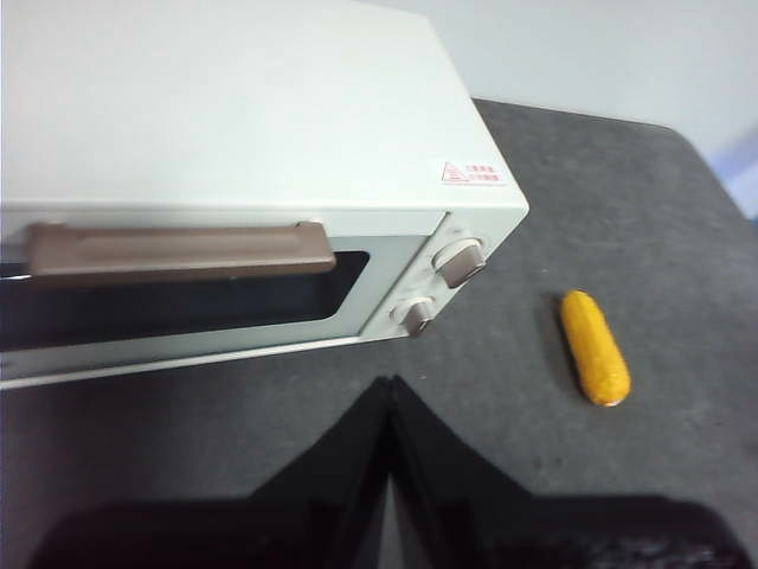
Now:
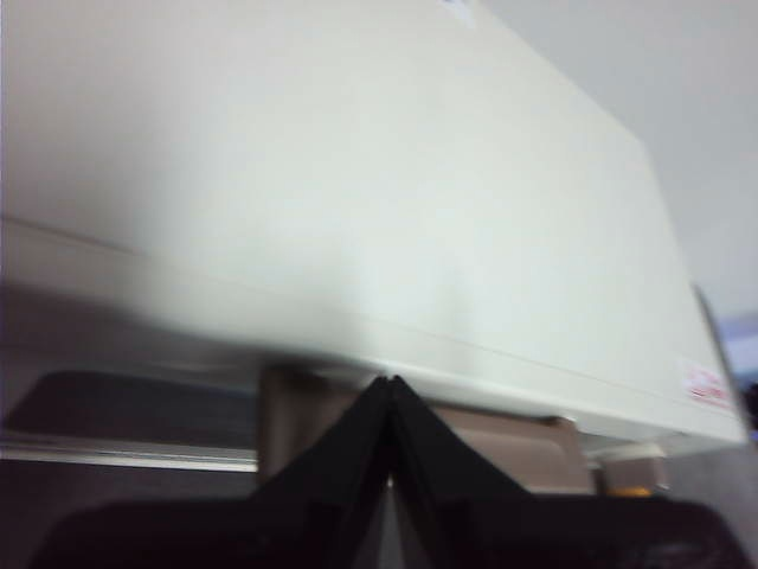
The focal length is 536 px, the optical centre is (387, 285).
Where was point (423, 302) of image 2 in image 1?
[153, 171]
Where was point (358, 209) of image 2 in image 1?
[92, 130]
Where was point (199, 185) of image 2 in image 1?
out of view
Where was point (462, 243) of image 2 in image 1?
[196, 131]
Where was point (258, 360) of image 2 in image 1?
[31, 226]
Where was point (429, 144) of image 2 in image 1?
[162, 77]
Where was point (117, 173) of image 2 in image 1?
out of view
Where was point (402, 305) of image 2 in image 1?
[133, 175]
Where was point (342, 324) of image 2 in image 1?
[79, 192]
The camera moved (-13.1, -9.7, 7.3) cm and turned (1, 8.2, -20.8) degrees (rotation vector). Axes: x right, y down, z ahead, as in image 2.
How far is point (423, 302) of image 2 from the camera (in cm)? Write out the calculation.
Match in image 1: (153, 171)
Lens distortion: small
Without the rotation = (153, 171) rotated by (-1, -8.2, 20.8) degrees = (118, 78)
Shift in x = 118 − 423 = -305 px
Pixels from centre = 118 − 387 = -269 px
Depth = (focal length × move right − pixels from centre × move ahead) / shift = (536 × (-13.1) − (-269) × 7.3) / (-305) = (-7021.6 − (-1963.7)) / (-305) = -5057.9 / (-305) = 16.6 cm
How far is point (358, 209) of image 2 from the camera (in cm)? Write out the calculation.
Match in image 1: (92, 130)
Lens distortion: small
Without the rotation = (92, 130) rotated by (-1, -8.2, 20.8) degrees = (69, 11)
Shift in x = 69 − 358 = -289 px
Pixels from centre = 69 − 387 = -318 px
Depth = (focal length × move right − pixels from centre × move ahead) / shift = (536 × (-13.1) − (-318) × 7.3) / (-289) = (-7021.6 − (-2321.4)) / (-289) = -4700.2 / (-289) = 16.3 cm
